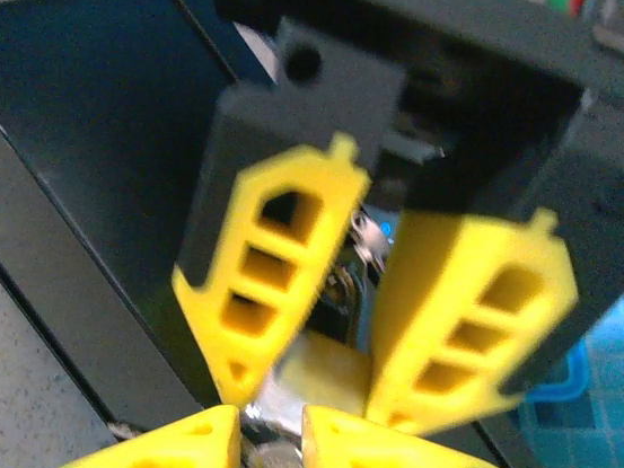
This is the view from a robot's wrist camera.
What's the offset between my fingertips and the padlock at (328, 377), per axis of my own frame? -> right by 1.3 cm / up by 0.6 cm / forward by 0.8 cm
